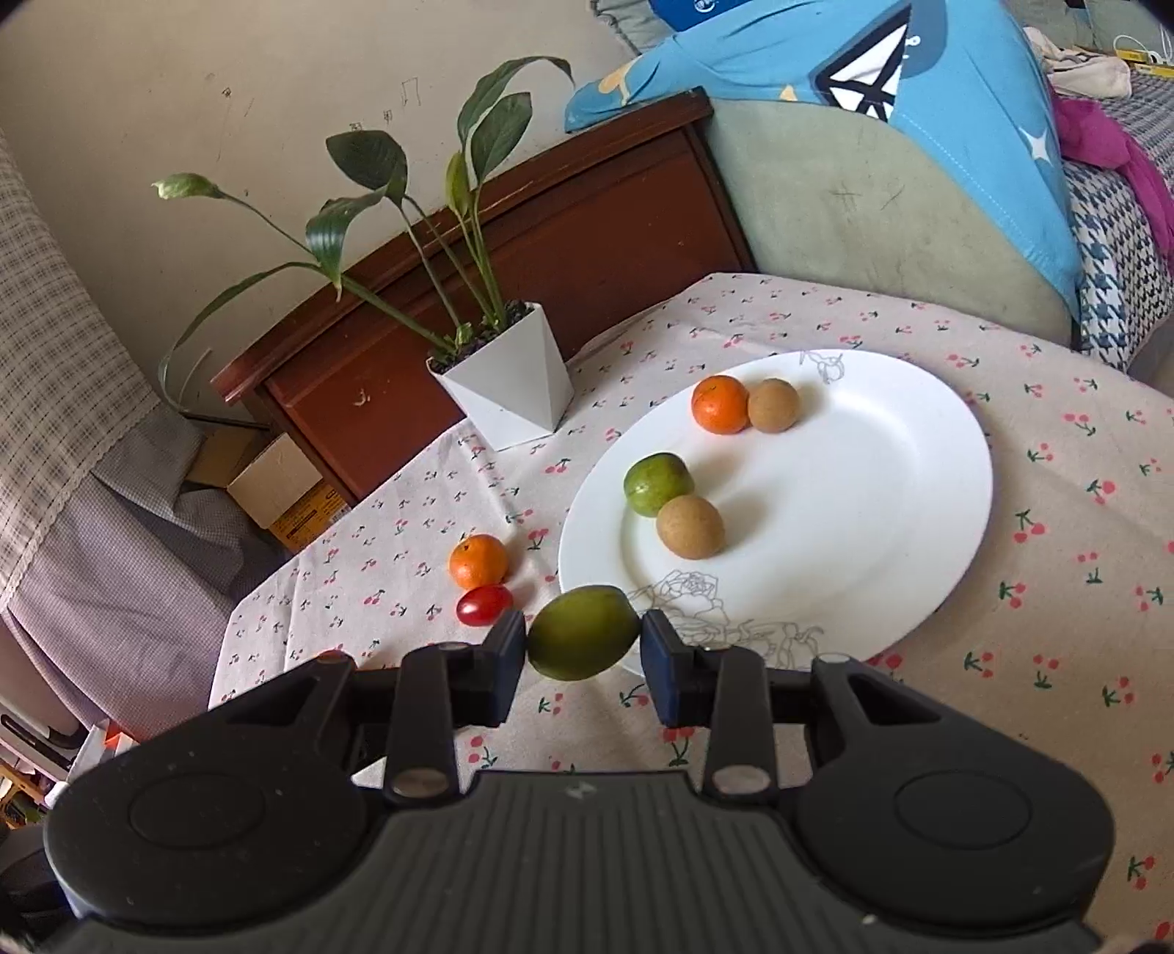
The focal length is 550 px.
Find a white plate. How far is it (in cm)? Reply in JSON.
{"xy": [858, 514], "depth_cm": 20.6}
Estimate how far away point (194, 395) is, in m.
0.72
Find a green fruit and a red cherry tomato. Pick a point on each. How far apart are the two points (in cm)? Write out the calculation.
Green fruit: at (658, 478), depth ≈ 24.7 cm
Red cherry tomato: at (483, 604), depth ≈ 26.8 cm
Gap in the image plane ≈ 10.5 cm
Depth gap = 26.8 − 24.7 = 2.1 cm
Distance = √(gap in the image plane² + depth gap²) = √(10.5² + 2.1²) = 10.7 cm
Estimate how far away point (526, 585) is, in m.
0.28
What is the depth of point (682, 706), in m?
0.09
